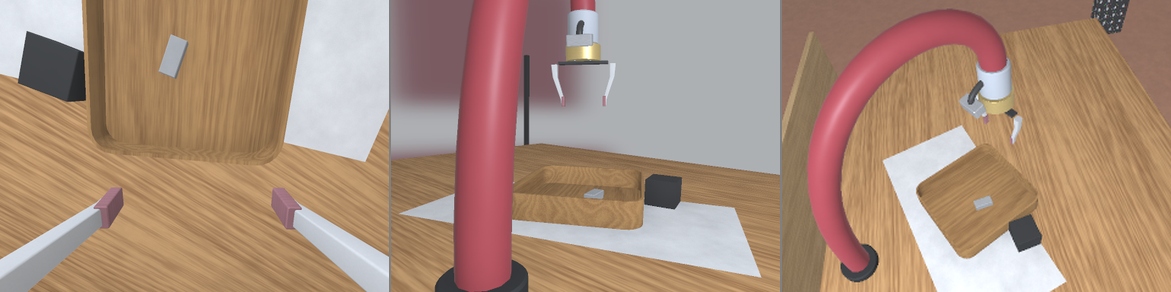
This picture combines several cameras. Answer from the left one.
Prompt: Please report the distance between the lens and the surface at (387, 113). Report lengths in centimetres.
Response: Looks like 29.9 cm.

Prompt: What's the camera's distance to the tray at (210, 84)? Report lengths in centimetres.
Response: Close to 29.8 cm.

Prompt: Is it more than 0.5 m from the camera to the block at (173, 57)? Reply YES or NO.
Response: NO

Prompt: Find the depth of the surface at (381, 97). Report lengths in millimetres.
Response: Looks like 294 mm.

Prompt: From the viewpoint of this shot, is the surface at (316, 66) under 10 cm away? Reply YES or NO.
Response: NO

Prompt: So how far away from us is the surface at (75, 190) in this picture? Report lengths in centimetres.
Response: Depth: 34.7 cm.

